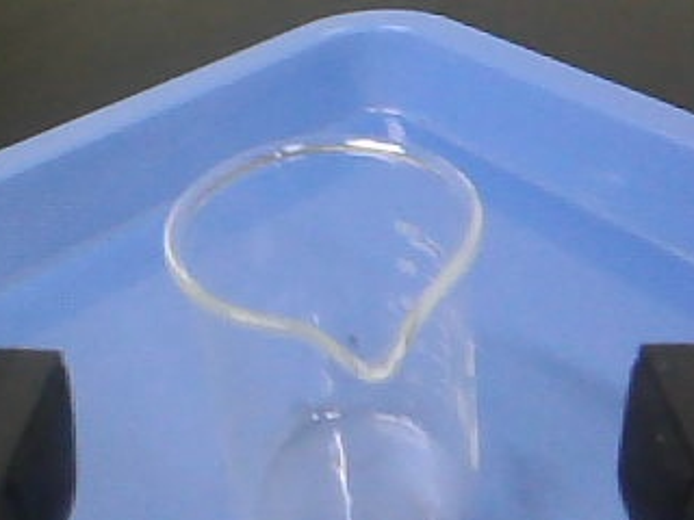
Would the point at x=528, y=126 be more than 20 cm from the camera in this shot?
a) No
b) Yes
b) Yes
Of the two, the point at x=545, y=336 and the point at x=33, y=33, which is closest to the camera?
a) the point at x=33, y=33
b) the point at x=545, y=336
b) the point at x=545, y=336
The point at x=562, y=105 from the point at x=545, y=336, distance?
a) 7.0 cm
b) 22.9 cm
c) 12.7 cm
a) 7.0 cm
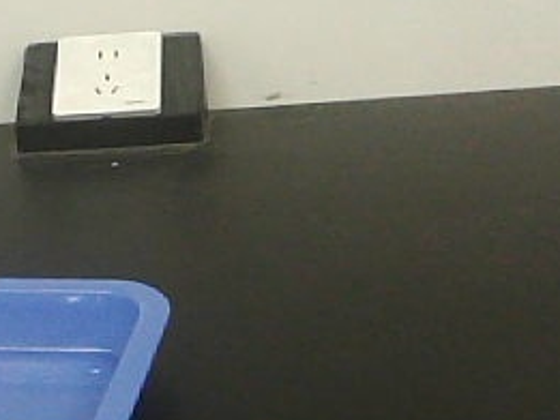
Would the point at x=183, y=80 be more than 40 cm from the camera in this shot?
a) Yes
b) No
a) Yes
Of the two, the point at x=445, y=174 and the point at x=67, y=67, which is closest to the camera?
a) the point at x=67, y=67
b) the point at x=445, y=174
b) the point at x=445, y=174
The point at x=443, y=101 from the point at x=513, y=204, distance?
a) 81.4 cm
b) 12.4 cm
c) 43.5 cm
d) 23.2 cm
d) 23.2 cm
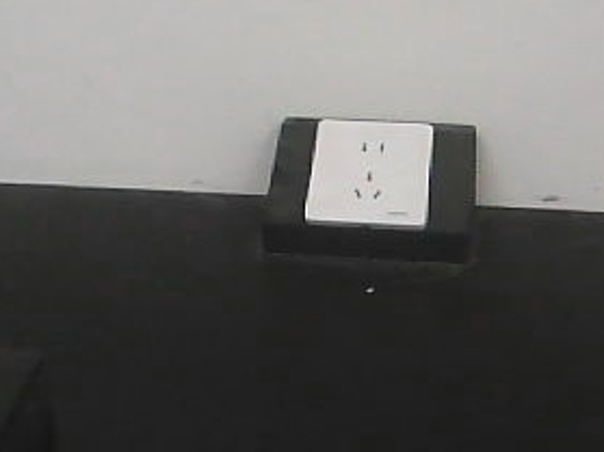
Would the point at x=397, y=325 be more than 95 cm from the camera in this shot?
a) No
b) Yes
a) No
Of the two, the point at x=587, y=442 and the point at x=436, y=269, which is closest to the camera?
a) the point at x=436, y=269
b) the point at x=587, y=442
b) the point at x=587, y=442
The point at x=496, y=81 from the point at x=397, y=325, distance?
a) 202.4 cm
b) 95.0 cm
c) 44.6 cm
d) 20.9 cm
d) 20.9 cm
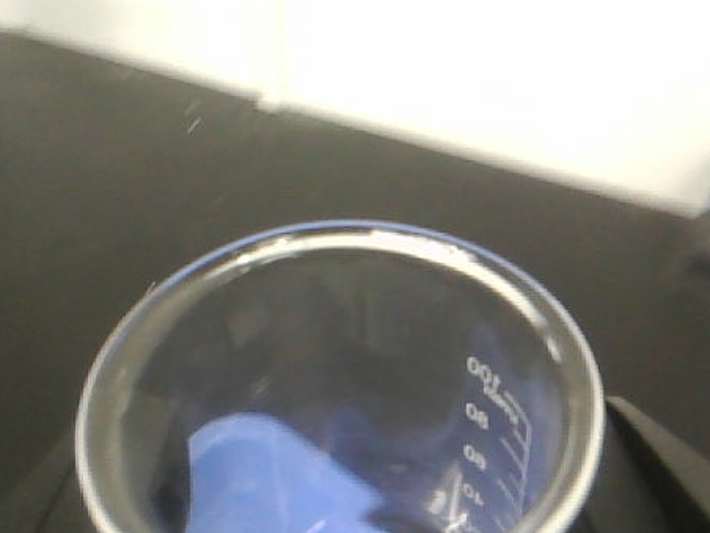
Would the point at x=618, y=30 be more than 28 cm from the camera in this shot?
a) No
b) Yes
b) Yes
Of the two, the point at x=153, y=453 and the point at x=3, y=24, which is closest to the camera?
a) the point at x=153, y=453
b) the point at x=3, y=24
a) the point at x=153, y=453
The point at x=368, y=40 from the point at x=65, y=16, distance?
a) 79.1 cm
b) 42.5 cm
b) 42.5 cm
